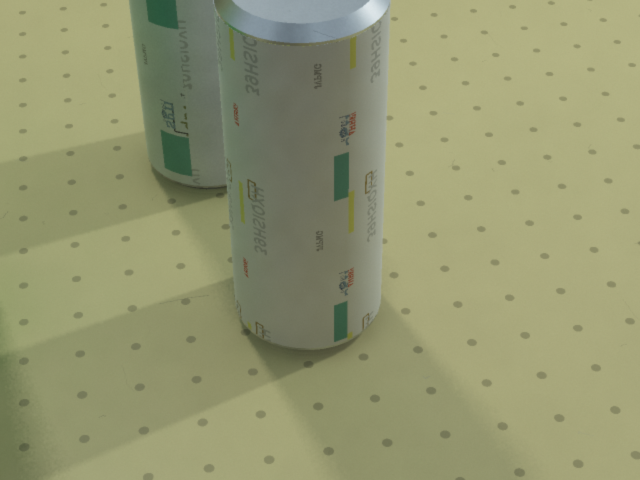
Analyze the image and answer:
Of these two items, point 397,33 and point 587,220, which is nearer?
point 587,220

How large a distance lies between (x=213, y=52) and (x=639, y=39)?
230 mm

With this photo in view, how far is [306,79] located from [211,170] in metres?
0.144

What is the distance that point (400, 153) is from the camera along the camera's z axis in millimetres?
538

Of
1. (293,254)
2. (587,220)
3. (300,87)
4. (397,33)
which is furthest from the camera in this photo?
(397,33)

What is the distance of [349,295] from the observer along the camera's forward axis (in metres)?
0.436

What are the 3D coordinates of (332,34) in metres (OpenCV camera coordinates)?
(0.004, -0.059, 0.366)

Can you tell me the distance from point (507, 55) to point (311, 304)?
0.696 feet

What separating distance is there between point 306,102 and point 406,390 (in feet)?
0.378

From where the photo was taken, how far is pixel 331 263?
423 mm

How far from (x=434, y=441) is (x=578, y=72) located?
0.750ft

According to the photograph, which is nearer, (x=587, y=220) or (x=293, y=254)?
(x=293, y=254)

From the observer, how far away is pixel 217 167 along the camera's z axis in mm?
509

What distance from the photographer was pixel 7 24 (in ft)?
2.023

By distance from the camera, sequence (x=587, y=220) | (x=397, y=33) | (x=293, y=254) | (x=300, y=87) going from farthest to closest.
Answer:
(x=397, y=33)
(x=587, y=220)
(x=293, y=254)
(x=300, y=87)

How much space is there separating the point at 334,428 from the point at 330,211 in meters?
0.074

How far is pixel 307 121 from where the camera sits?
383mm

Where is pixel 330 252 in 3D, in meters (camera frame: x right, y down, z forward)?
(0.003, 0.004, 0.419)

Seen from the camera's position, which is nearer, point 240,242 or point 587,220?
point 240,242

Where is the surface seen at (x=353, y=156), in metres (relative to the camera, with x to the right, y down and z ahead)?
(0.010, -0.026, 0.398)

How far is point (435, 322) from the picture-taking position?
0.463 m

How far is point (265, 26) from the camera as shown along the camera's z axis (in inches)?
14.43

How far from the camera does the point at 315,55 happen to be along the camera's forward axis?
0.368 m
